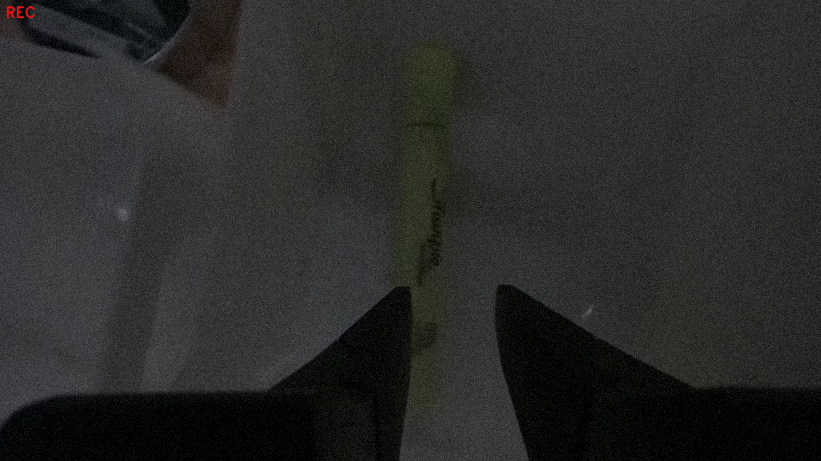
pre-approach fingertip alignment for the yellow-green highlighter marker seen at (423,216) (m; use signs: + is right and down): (-0.009, -0.013)
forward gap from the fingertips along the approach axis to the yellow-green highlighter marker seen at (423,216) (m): 0.032
